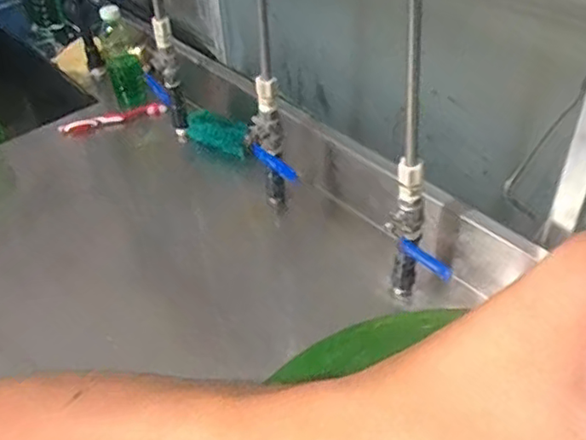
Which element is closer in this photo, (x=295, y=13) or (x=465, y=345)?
(x=465, y=345)

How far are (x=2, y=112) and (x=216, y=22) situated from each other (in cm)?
75.1

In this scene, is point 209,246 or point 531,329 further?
point 209,246

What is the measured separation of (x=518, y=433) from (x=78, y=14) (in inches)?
49.85

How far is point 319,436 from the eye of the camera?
16.3 centimetres

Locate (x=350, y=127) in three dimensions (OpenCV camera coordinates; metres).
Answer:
(0.084, -0.136, 0.914)

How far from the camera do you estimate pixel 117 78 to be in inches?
42.95

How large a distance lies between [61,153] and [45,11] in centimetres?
34.5

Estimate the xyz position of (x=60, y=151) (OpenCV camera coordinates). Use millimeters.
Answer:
(-424, -125, 1133)

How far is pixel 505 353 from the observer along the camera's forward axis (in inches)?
5.65

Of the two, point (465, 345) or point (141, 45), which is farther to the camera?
point (141, 45)

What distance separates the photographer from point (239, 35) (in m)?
1.096

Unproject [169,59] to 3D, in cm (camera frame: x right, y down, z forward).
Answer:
(-18.7, -24.3, 94.1)

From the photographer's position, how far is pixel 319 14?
35.16 inches

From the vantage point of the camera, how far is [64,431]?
228mm

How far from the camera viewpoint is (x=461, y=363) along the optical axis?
0.489ft

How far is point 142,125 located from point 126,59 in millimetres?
124

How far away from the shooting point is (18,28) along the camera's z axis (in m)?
1.336

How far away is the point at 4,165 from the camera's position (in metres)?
1.101

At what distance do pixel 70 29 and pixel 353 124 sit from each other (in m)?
0.711

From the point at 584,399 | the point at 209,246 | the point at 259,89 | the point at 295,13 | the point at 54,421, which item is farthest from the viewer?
the point at 209,246

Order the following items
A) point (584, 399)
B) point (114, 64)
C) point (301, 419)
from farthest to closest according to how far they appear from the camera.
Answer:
point (114, 64), point (301, 419), point (584, 399)
